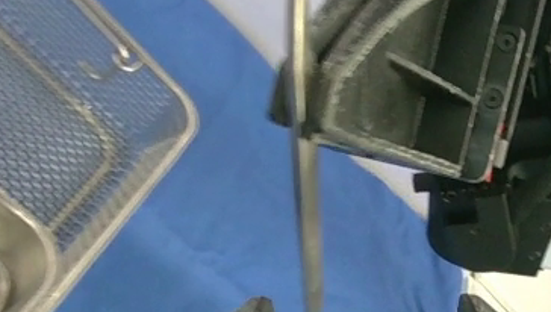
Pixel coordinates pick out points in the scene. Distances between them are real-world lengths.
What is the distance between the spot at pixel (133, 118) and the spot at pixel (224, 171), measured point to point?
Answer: about 10.3 cm
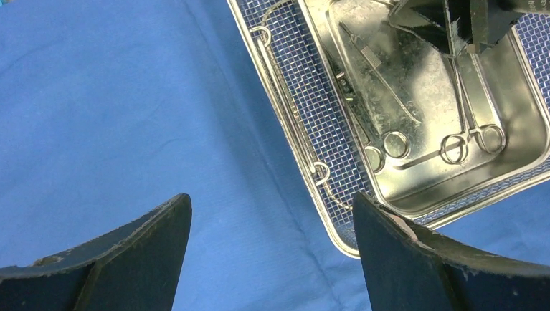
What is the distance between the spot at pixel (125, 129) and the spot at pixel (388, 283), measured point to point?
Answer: about 26.6 cm
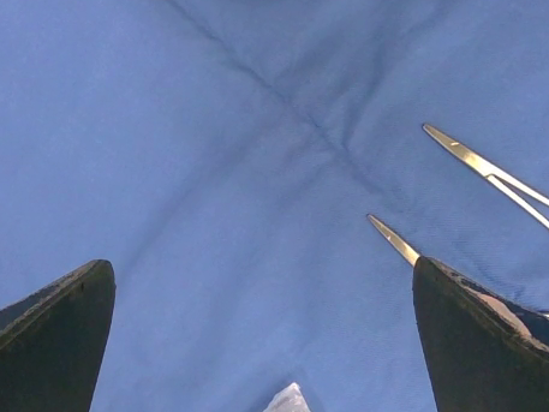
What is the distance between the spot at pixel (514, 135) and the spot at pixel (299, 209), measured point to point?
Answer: about 12.3 cm
